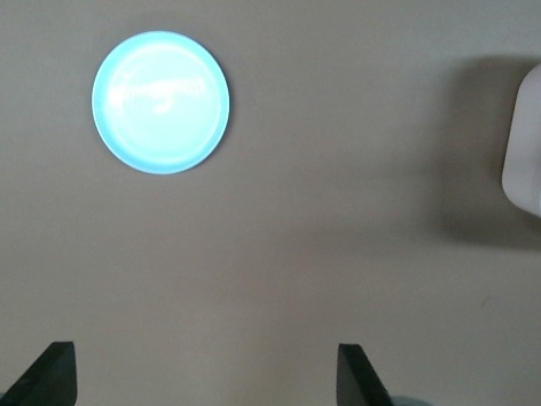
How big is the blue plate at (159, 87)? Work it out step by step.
Actual span ≈ 18.7 cm
Opposite edges: (161, 31), (161, 173)
Span in pixels = 173 - 31 = 142 px
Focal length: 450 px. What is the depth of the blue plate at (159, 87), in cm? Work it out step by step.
Distance from the camera = focal length · actual span / span in pixels = 450 · 18.7 / 142 = 59.3 cm
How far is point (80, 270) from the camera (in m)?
0.656
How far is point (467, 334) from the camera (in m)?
0.647
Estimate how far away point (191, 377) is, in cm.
68.0
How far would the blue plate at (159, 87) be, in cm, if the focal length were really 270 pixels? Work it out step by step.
Distance from the camera = focal length · actual span / span in pixels = 270 · 18.7 / 142 = 35.6 cm
